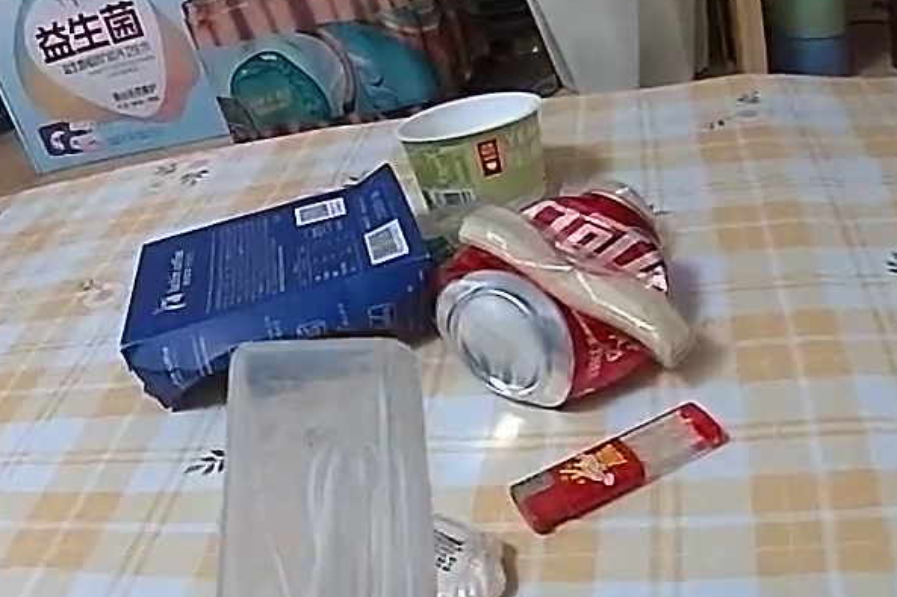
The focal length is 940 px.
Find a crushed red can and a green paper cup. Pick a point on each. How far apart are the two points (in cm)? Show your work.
Crushed red can: pixel (522, 342), depth ≈ 36.1 cm
Green paper cup: pixel (472, 151), depth ≈ 48.0 cm
Offset across the image ≈ 11.2 cm
Depth offset = 48.0 − 36.1 = 11.9 cm
Total distance = √(offset across the image² + depth offset²) = √(11.2² + 11.9²) = 16.3 cm
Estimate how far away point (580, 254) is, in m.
0.392
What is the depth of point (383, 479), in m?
0.126
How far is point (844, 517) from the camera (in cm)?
29.1
